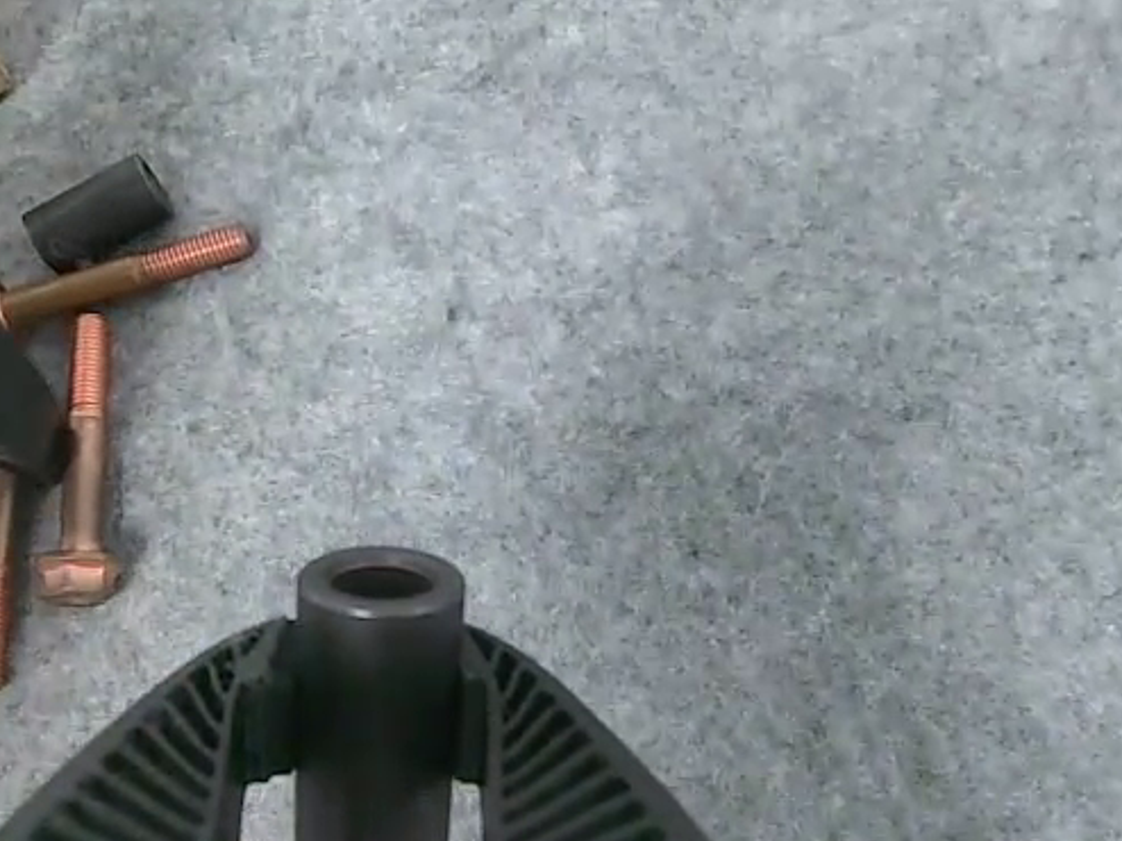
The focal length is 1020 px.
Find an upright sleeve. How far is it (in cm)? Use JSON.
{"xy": [373, 723], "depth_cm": 10.9}
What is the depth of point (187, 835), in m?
0.089
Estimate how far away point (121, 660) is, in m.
0.247
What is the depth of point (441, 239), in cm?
26.3
